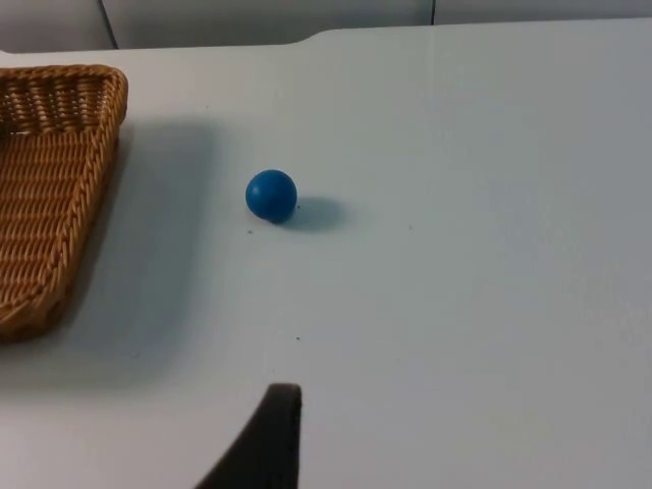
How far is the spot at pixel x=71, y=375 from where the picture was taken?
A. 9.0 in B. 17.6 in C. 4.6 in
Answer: B. 17.6 in
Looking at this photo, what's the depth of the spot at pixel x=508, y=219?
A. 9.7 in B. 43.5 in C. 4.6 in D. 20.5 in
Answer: D. 20.5 in
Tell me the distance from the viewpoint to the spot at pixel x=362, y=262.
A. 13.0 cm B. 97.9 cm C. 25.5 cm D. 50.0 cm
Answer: D. 50.0 cm
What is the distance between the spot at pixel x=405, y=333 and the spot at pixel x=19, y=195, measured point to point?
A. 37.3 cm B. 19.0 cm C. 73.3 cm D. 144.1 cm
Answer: A. 37.3 cm
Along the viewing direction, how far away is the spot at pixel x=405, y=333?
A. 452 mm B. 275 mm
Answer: A. 452 mm
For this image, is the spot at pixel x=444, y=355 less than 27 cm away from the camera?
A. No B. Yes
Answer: A. No
